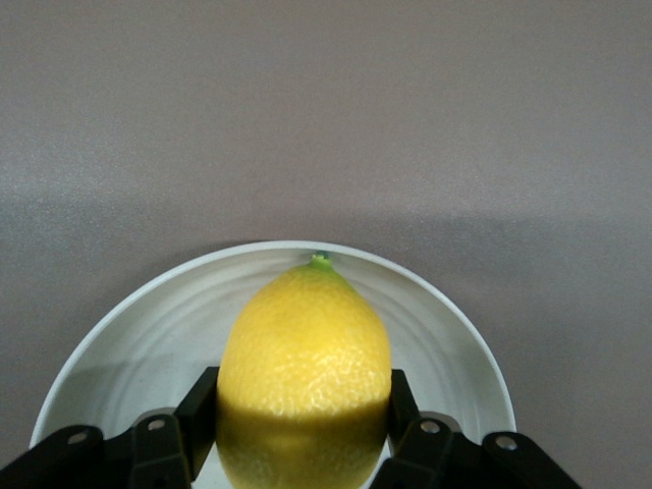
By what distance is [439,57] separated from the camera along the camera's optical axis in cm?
18.0

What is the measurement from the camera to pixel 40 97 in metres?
0.16

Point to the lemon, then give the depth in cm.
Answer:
[305, 357], 11.6 cm

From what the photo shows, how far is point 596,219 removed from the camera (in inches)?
7.67

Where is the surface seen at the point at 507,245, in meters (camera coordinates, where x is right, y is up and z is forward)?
(0.086, 0.002, 0.189)

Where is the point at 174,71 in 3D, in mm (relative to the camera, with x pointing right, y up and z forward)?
(-65, 75, 165)

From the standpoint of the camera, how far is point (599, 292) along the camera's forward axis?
19.7cm

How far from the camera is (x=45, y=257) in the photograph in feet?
0.54

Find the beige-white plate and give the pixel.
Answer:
[448, 336]

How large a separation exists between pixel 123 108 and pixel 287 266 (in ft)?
0.31

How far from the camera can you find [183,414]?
126 millimetres

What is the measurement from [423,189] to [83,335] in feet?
0.53

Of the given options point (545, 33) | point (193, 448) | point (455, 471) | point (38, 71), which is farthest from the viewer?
point (545, 33)

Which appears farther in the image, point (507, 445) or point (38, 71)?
point (38, 71)

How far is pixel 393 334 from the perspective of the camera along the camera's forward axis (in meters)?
0.17

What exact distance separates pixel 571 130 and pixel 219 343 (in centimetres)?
19.2

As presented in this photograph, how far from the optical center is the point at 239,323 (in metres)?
0.13

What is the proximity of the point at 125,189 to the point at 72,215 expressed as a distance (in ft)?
0.08

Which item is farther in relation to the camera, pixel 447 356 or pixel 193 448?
pixel 447 356
